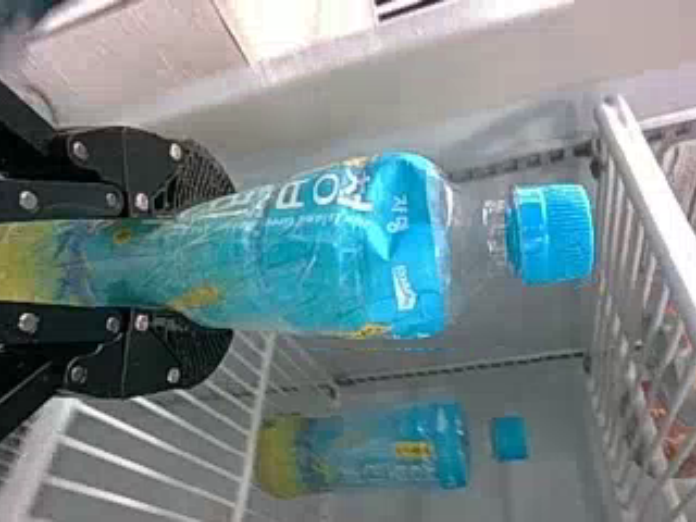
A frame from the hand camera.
Query: For this photo, is the spot at pixel (333, 433) or the spot at pixel (155, 246) closer to the camera?
Result: I'd say the spot at pixel (155, 246).
Query: How far does the spot at pixel (692, 438) lie from the point of view of this shot? Round it.
Result: Depth: 19 cm.
Query: Estimate depth: the spot at pixel (257, 433). Round it.
Result: Estimated at 38 cm.
Query: Which is farther out, the spot at pixel (518, 286) or the spot at pixel (212, 122)?
Result: I'd go with the spot at pixel (518, 286).
Query: Estimate the real-world distance between the spot at pixel (597, 268) and the spot at pixel (155, 246). Round it.
Result: Roughly 32 cm in a straight line.
Query: How far off is the spot at pixel (597, 268) from whoever took this picture? Round it.
Result: Roughly 34 cm.
Query: how far is the spot at pixel (518, 286) from the spot at pixel (257, 433) in real life
Round it.
Result: Just about 25 cm.
